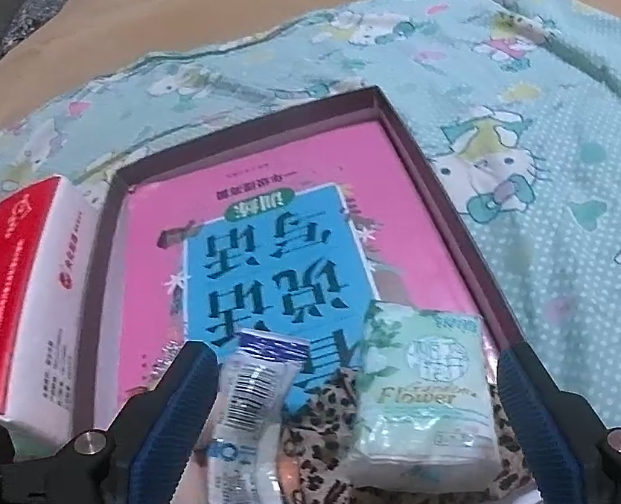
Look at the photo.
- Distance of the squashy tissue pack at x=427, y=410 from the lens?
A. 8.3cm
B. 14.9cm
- B
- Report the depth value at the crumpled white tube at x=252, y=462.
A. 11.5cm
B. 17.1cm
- B
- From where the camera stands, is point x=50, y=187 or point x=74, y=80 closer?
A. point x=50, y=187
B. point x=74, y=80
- A
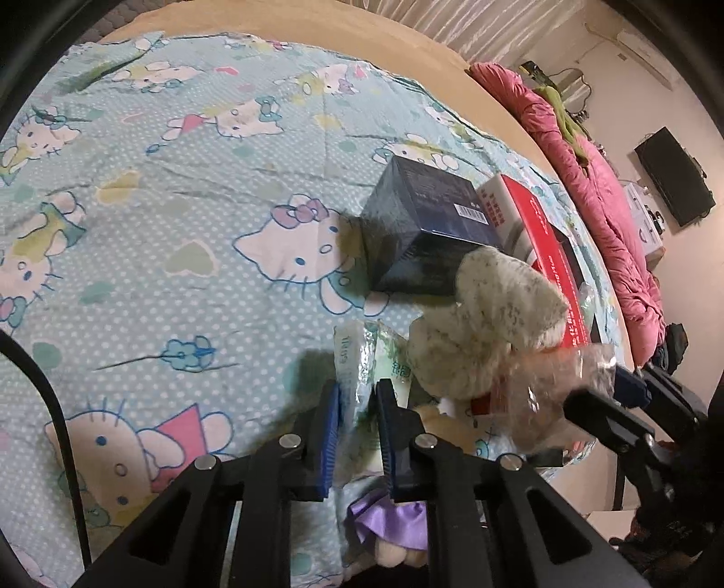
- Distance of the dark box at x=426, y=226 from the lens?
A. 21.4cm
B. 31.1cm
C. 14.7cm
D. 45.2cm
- C
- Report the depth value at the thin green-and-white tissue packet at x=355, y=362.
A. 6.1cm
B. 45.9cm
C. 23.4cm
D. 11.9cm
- D
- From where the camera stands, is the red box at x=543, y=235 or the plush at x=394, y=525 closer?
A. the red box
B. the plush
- B
